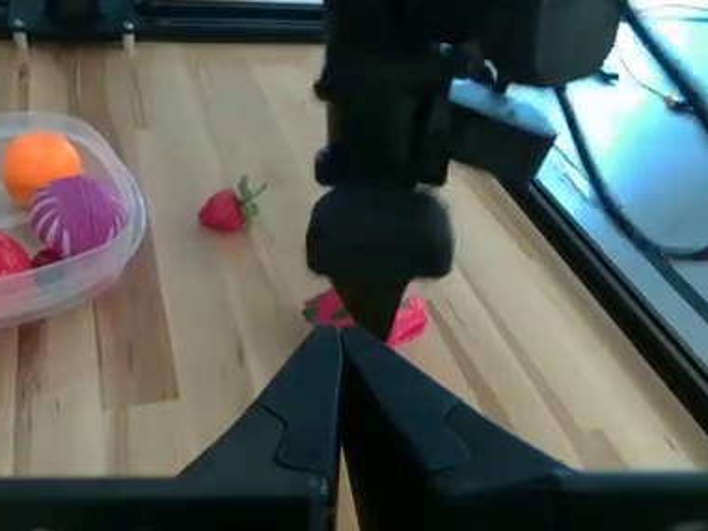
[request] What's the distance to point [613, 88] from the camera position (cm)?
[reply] 342.0 cm
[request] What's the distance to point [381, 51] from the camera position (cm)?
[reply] 27.1 cm
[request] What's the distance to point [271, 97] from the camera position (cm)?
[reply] 62.0 cm
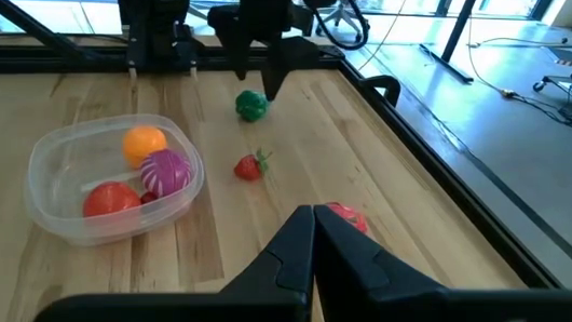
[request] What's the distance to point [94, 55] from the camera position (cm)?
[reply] 63.2 cm
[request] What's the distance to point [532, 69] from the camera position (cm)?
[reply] 371.1 cm
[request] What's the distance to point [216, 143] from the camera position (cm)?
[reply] 52.1 cm
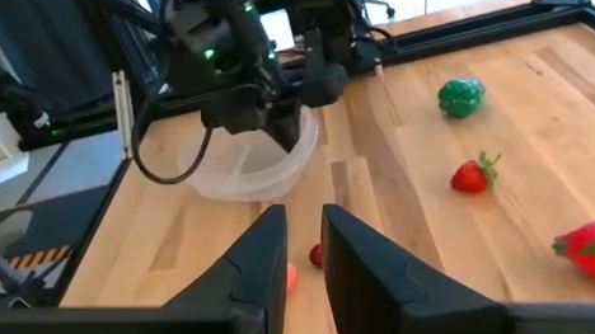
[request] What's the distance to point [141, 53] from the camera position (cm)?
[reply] 69.6 cm
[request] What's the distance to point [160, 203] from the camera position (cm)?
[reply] 54.9 cm
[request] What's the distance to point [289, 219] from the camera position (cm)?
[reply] 47.0 cm
